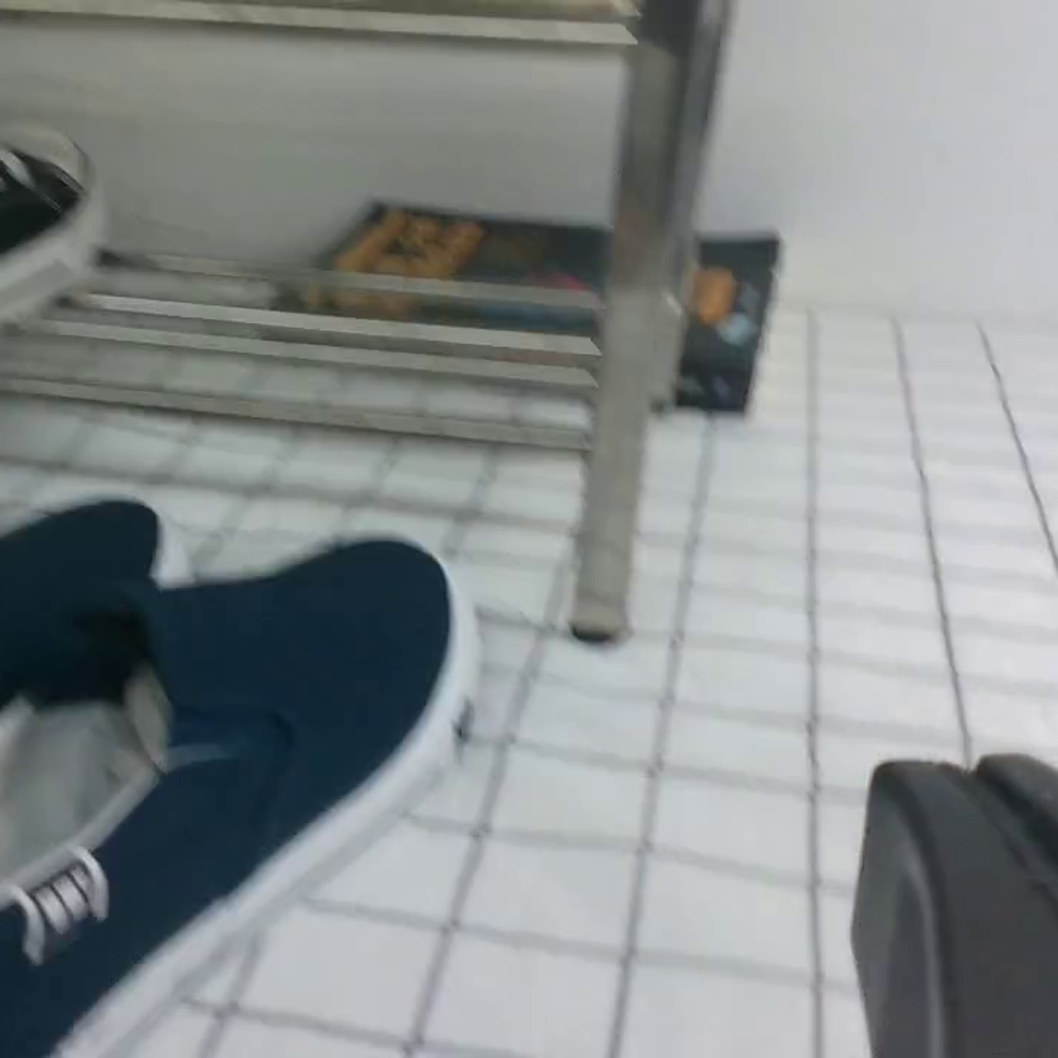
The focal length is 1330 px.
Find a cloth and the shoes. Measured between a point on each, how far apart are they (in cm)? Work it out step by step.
Cloth: pixel (1004, 588), depth: about 54.4 cm
Shoes: pixel (284, 663), depth: about 39.4 cm
Difference in the image plane: about 27.7 cm
Depth difference = 54.4 - 39.4 = 15.0 cm
Distance = sqrt(difference in the image plane^2 + depth difference^2) = sqrt(27.7^2 + 15.0^2) = 31.5 cm
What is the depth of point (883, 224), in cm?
82.6
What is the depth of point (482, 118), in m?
0.768
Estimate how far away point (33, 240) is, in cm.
62.1
